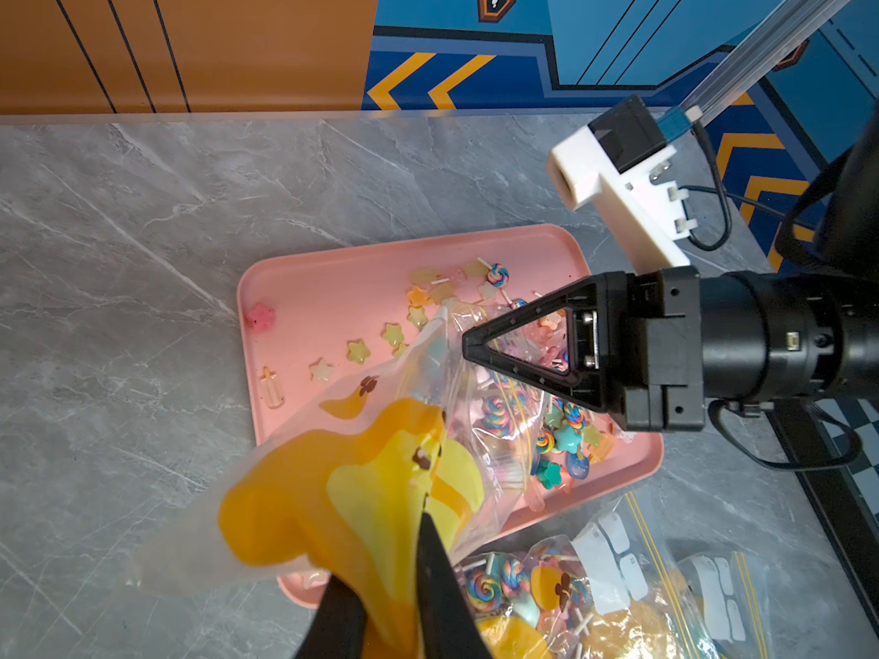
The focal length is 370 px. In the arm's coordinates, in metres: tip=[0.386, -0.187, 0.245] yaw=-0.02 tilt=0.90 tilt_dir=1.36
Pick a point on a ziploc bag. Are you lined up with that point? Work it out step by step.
Ziploc bag: at (725, 577)
Spot straight below the gripper: (394, 532)
Gap right in the image ≈ 0.356 m
Gap up in the image ≈ -0.058 m
Image right, in the arm's axes = (cos(yaw), sin(yaw)) = (cos(-0.02), sin(-0.02)) = (1.000, -0.020)
Image up, in the arm's axes = (-sin(yaw), cos(yaw)) = (0.020, 1.000)
Move = gap right × image right + gap up × image up = 0.356 × (1.000, -0.020) + (-0.058) × (0.020, 1.000) = (0.355, -0.065) m
Target = tip + move = (0.386, -0.187) + (0.355, -0.065) = (0.741, -0.252) m
Distance to move = √(0.355² + (-0.065)²) = 0.361 m
Lined up (within 0.02 m)? 0.361 ≥ 0.02, so no
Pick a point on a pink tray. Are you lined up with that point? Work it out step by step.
Pink tray: at (334, 294)
Spot straight below the gripper: (394, 532)
Gap right in the image ≈ -0.006 m
Gap up in the image ≈ 0.175 m
Image right, in the arm's axes = (cos(yaw), sin(yaw)) = (cos(-0.02), sin(-0.02)) = (1.000, -0.020)
Image up, in the arm's axes = (-sin(yaw), cos(yaw)) = (0.020, 1.000)
Move = gap right × image right + gap up × image up = -0.006 × (1.000, -0.020) + 0.175 × (0.020, 1.000) = (-0.003, 0.175) m
Target = tip + move = (0.386, -0.187) + (-0.003, 0.175) = (0.383, -0.012) m
Distance to move = √((-0.003)² + 0.175²) = 0.175 m
Lined up (within 0.02 m)? 0.175 ≥ 0.02, so no
